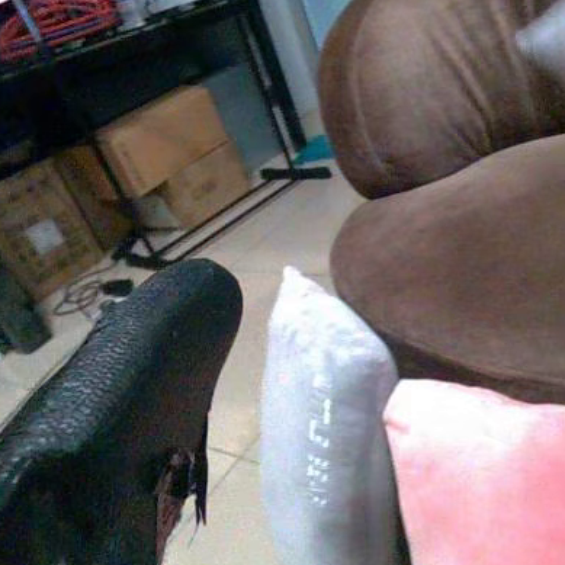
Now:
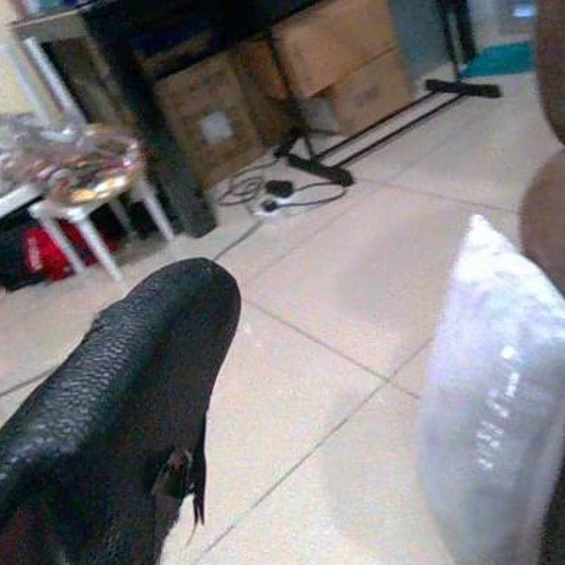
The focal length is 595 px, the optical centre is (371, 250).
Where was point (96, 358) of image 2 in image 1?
on the gripper
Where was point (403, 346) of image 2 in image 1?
[252, 420]
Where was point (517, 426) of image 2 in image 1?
[339, 452]
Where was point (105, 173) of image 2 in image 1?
out of view
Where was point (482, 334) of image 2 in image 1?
[295, 371]
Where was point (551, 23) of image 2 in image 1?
[330, 91]
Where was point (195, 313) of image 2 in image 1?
on the gripper
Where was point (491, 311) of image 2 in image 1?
[300, 347]
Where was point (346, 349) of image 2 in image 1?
hidden
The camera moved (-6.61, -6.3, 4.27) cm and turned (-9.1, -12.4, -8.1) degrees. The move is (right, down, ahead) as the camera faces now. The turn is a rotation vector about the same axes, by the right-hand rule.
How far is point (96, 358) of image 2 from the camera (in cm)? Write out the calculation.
Match in image 1: it moves with the camera, so can't triangulate
Depth ≈ 6.6 cm
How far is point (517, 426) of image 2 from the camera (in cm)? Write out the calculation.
Match in image 1: (339, 452)
Lens distortion: small
With the camera's turn undone = (339, 452) rotated by (9.1, 12.4, 8.1) degrees = (446, 355)
Shift in x = 446 - 517 = -71 px
Pixels from centre = 446 - 371 = 75 px
Depth = (focal length × move right - pixels from centre × move ahead) / shift = (595 × (-6.61) - 75 × 4.27) / (-71) = (-3932.95 - 320.25) / (-71) = -4253.2 / (-71) = 59.9 cm
